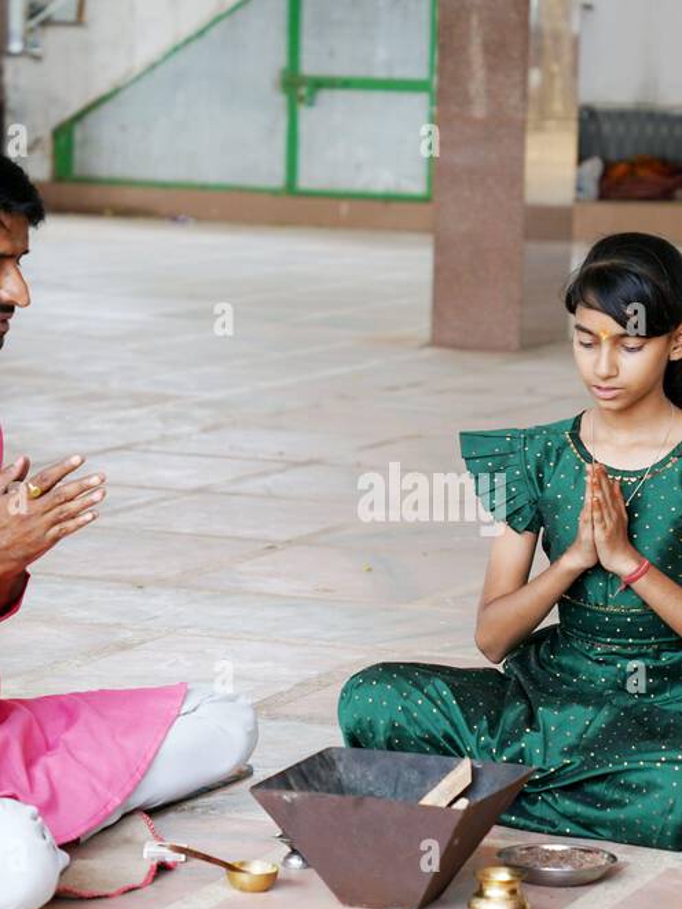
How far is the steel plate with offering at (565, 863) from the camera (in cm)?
377.3
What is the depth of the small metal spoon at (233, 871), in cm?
365.0
